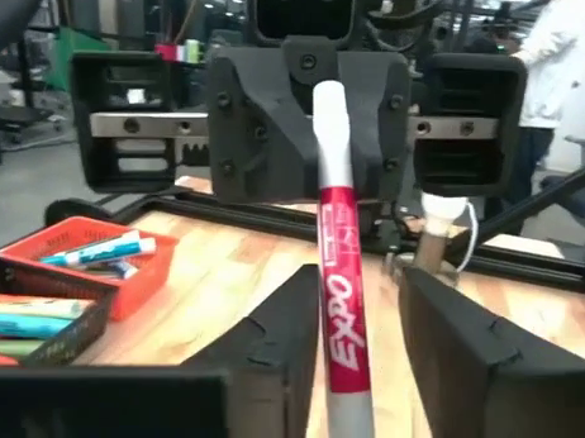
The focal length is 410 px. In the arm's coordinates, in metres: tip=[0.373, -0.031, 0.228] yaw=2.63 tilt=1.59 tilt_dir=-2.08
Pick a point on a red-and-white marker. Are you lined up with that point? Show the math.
Red-and-white marker: pixel (345, 247)
Where the gripper would land if lowered straight down: below the picture
Gap right in the picture: about -0.006 m
Gap up in the picture: about -0.004 m
Picture right, in the arm's axes = (cos(yaw), sin(yaw)) = (cos(2.63), sin(2.63)) = (-0.872, 0.490)
Picture up, in the arm's axes = (-sin(yaw), cos(yaw)) = (-0.490, -0.872)
Move = gap right * picture right + gap up * picture up = -0.006 * (-0.872, 0.490) + (-0.004) * (-0.490, -0.872) = (0.007, 0.001) m
Target = tip + move = (0.373, -0.031) + (0.007, 0.001) = (0.380, -0.030) m
Length of the move = sqrt(0.007^2 + 0.001^2) = 0.007 m
Lined up (within 0.02 m)? 0.007 < 0.02, so yes
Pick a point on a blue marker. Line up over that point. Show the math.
Blue marker: pixel (112, 252)
Where the gripper would land if lowered straight down: below the picture
Gap right in the picture: about -0.242 m
Gap up in the picture: about 0.332 m
Picture right, in the arm's axes = (cos(yaw), sin(yaw)) = (cos(2.63), sin(2.63)) = (-0.872, 0.490)
Picture up, in the arm's axes = (-sin(yaw), cos(yaw)) = (-0.490, -0.872)
Move = gap right * picture right + gap up * picture up = -0.242 * (-0.872, 0.490) + 0.332 * (-0.490, -0.872) = (0.048, -0.408) m
Target = tip + move = (0.373, -0.031) + (0.048, -0.408) = (0.421, -0.439) m
Length of the move = sqrt(0.048^2 + (-0.408)^2) = 0.411 m
Lined up before moving (within 0.02 m)? 0.411 >= 0.02, so no
